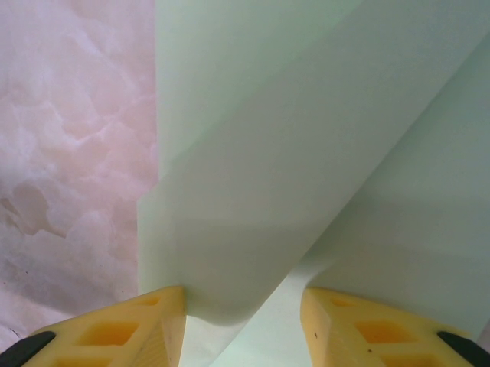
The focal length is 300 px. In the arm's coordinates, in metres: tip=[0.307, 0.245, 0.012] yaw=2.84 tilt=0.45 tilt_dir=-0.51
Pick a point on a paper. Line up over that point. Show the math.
Paper: at (305, 153)
Spot straight below the gripper: (252, 292)
Gap right in the image ≈ 0.014 m
Gap up in the image ≈ 0.047 m
Image right, in the arm's axes = (cos(yaw), sin(yaw)) = (cos(2.84), sin(2.84)) = (-0.955, 0.297)
Image up, in the arm's axes = (-sin(yaw), cos(yaw)) = (-0.297, -0.955)
Move = gap right × image right + gap up × image up = 0.014 × (-0.955, 0.297) + 0.047 × (-0.297, -0.955) = (-0.027, -0.041) m
Goal = tip + move = (0.307, 0.245) + (-0.027, -0.041) = (0.280, 0.204) m
Length of the move = √((-0.027)² + (-0.041)²) = 0.049 m
Lined up already (within 0.02 m)? 0.049 ≥ 0.02, so no
